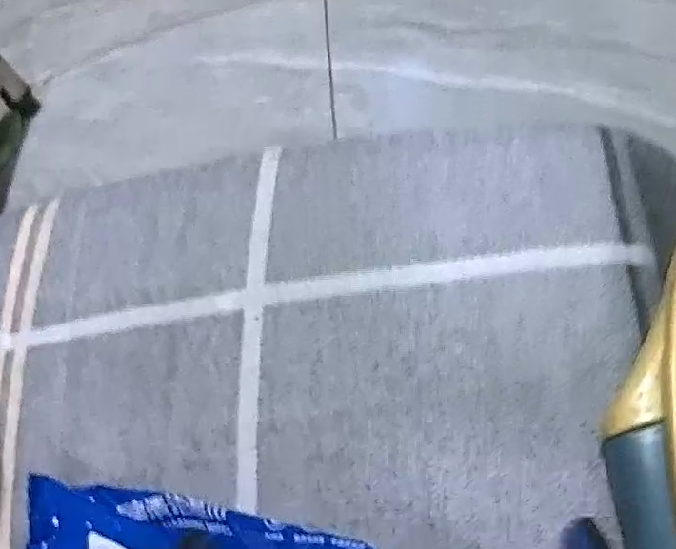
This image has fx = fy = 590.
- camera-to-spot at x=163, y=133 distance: 61.1 cm.
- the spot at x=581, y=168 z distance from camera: 20.3 cm.
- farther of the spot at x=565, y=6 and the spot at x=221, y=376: The spot at x=565, y=6.
